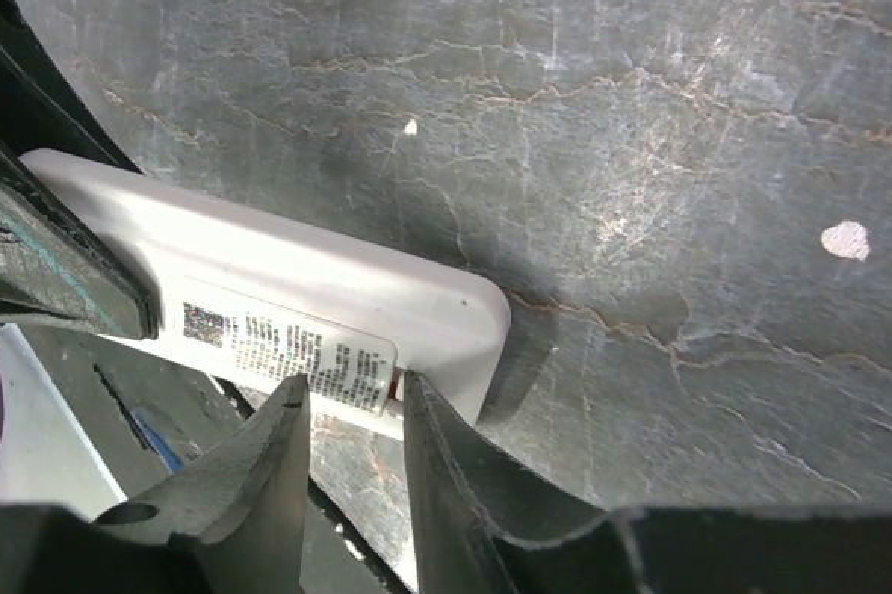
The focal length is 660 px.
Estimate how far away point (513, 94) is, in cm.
14.7
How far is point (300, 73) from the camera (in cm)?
19.5
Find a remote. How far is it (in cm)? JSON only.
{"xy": [328, 289], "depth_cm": 14.7}
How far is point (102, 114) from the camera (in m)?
0.29
